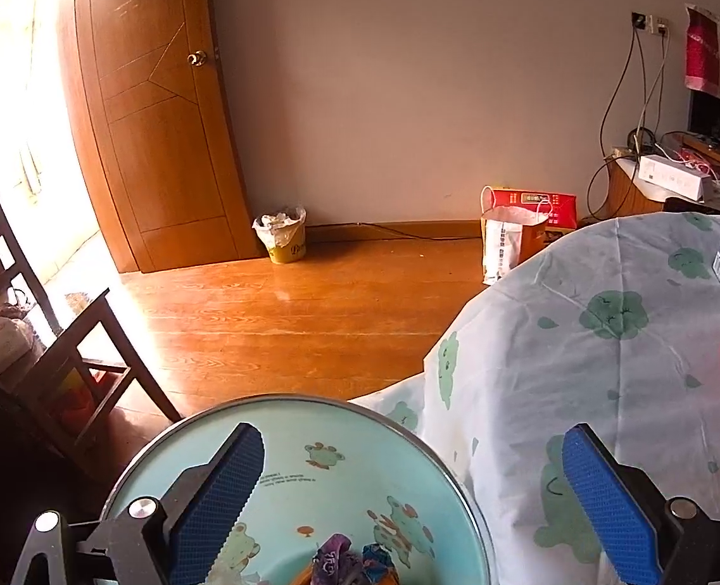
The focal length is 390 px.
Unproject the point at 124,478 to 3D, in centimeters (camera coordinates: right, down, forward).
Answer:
(-14.7, 10.7, 18.5)

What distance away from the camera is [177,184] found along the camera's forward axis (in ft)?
5.372

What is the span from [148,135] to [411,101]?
1176mm

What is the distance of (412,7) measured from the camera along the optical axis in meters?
1.189

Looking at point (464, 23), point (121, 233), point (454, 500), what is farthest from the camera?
point (121, 233)

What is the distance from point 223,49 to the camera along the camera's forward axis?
4.482ft

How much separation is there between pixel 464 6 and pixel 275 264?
4.392ft

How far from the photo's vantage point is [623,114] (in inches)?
47.33

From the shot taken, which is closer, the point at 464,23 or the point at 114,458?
the point at 114,458

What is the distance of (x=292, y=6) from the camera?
1.245 metres

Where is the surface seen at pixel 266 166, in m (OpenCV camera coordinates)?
(-0.427, -0.562, 1.653)

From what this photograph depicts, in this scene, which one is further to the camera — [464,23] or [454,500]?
[464,23]

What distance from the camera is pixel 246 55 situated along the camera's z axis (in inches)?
54.23

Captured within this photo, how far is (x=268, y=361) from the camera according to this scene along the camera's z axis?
3.932ft

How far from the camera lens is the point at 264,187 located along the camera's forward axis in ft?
5.620

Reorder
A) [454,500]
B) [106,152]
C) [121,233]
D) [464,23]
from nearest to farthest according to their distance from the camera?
[454,500], [464,23], [106,152], [121,233]

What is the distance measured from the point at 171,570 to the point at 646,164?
1.443 metres

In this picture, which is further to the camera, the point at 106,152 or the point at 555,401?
the point at 106,152

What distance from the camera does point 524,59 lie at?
1210 millimetres

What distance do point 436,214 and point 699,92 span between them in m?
1.275

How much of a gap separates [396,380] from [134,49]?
1.762 meters

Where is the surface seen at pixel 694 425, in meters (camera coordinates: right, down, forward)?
(0.182, 0.071, 0.146)

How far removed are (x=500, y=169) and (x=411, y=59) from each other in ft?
1.912
